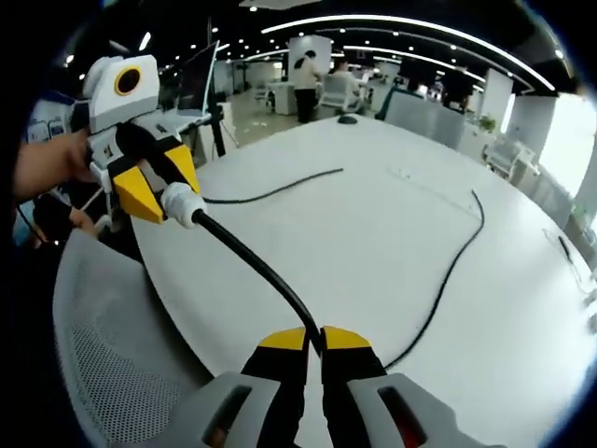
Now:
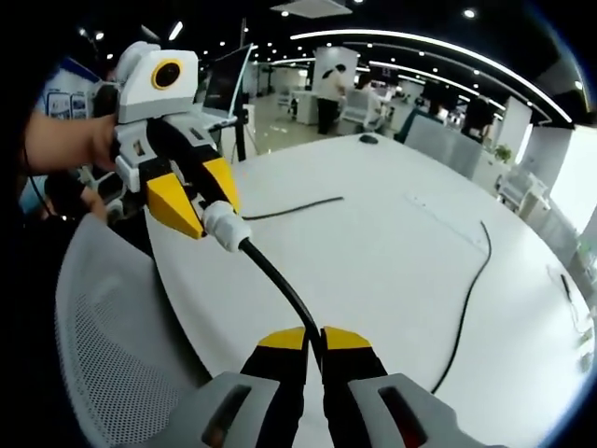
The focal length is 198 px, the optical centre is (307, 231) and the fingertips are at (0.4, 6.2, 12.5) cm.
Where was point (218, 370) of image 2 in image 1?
[218, 368]
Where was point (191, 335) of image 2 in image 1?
[188, 336]
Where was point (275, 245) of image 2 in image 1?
[257, 230]
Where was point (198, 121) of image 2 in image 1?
[163, 118]
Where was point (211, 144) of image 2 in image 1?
[174, 135]
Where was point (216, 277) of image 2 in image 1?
[205, 273]
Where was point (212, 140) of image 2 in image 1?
[177, 132]
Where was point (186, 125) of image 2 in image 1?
[151, 123]
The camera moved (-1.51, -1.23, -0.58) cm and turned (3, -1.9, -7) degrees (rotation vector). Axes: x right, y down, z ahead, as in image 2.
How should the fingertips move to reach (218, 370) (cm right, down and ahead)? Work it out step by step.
In image 1: (218, 368)
Lens distortion: too large to triangulate
Depth by eye ~ 18.2 cm
Right of the camera ~ -11.0 cm
Down from the camera ~ 17.1 cm
From the fingertips = (right, down, depth) - fingertips = (-11.0, 17.1, 18.2) - (0.4, 6.2, 12.5) = (-11.4, 10.9, 5.7) cm
Is that point where the fingertips would close? no
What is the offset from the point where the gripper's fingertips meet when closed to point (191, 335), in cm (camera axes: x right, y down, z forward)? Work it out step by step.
In image 1: (188, 336)
Lens distortion: too large to triangulate
Depth by eye ~ 20.8 cm
Right of the camera ~ -15.8 cm
Down from the camera ~ 14.1 cm
From the fingertips = (right, down, depth) - fingertips = (-15.8, 14.1, 20.8) - (0.4, 6.2, 12.5) = (-16.2, 7.9, 8.3) cm
Is that point where the fingertips would close? no
